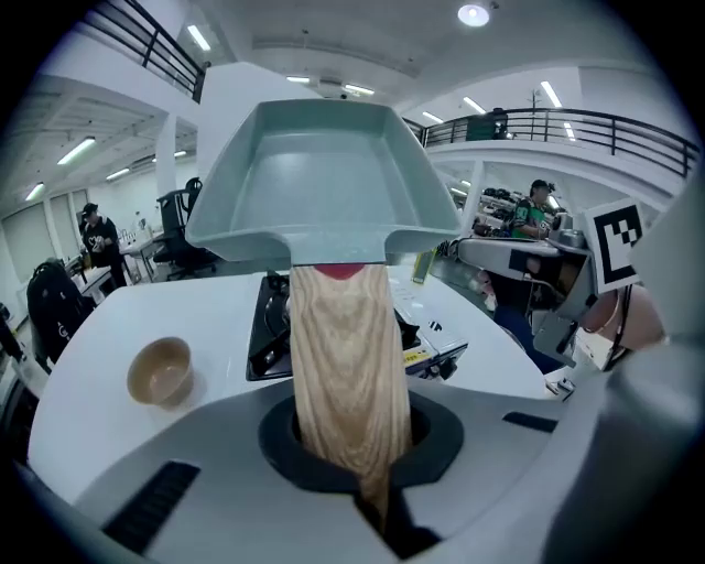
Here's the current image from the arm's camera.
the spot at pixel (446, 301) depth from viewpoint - 1.5 ft
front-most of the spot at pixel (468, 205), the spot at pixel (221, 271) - the spot at pixel (221, 271)
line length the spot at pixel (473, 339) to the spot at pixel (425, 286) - 0.7 ft
